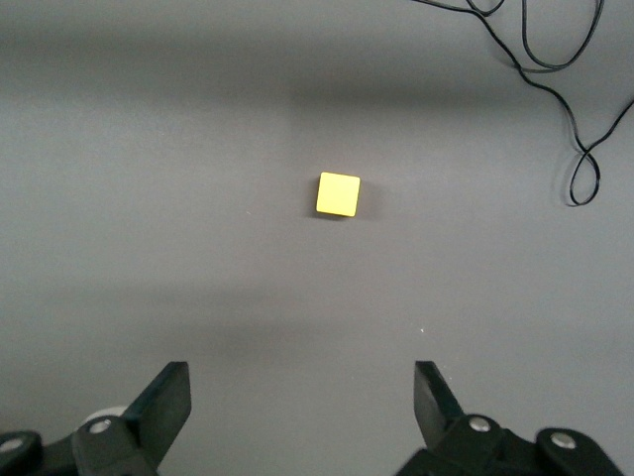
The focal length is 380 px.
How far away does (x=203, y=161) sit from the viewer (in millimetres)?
538

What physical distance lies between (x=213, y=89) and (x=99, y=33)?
0.174 meters

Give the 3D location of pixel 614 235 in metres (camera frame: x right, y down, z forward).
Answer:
(0.412, -0.006, 0.530)

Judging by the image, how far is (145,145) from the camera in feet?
1.765

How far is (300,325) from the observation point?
563 millimetres

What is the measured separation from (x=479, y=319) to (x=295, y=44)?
464 millimetres

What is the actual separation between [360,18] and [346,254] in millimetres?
319

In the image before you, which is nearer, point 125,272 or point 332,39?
point 332,39

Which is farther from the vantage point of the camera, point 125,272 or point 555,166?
point 125,272

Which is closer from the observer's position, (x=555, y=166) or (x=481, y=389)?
(x=555, y=166)

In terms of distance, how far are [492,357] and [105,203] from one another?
0.607 meters

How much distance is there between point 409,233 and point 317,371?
24.4 centimetres

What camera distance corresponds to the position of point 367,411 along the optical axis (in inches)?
22.69

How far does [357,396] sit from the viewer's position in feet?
1.883

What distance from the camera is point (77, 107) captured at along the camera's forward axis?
535mm

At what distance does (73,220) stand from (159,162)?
0.515 ft

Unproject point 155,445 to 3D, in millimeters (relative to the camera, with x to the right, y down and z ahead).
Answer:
(-53, 66, 122)

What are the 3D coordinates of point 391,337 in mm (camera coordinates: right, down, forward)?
(105, 143, 560)

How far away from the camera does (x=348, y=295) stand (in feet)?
1.819

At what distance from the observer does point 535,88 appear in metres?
0.511

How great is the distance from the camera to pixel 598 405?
1.845 feet
